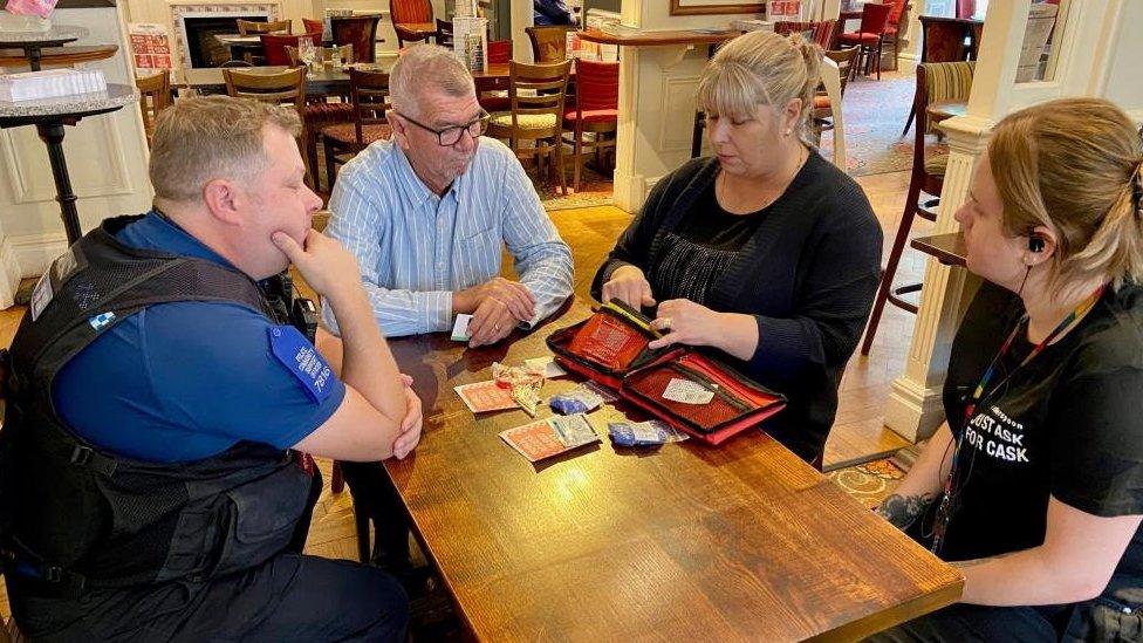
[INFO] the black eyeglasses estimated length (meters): 0.16
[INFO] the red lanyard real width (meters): 0.02
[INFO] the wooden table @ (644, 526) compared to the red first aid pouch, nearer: wooden table
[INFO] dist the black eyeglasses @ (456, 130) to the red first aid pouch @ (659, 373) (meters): 0.63
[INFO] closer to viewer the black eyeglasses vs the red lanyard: red lanyard
